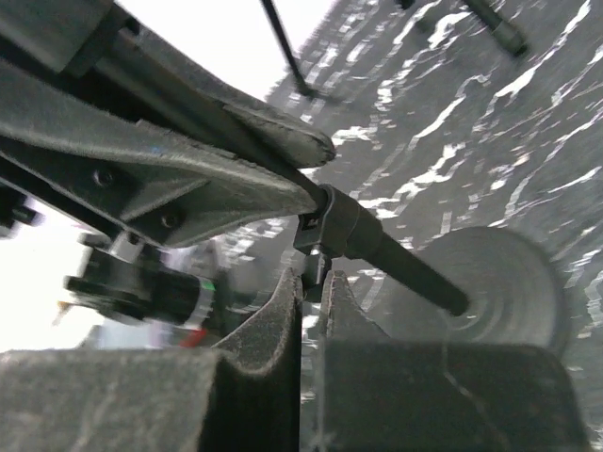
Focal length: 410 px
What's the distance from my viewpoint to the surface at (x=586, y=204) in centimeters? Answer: Somewhere near 22 cm.
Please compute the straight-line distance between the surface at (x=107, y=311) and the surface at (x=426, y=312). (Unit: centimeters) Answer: I get 32 cm.
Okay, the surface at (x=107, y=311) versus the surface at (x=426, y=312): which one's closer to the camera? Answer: The surface at (x=426, y=312) is closer.
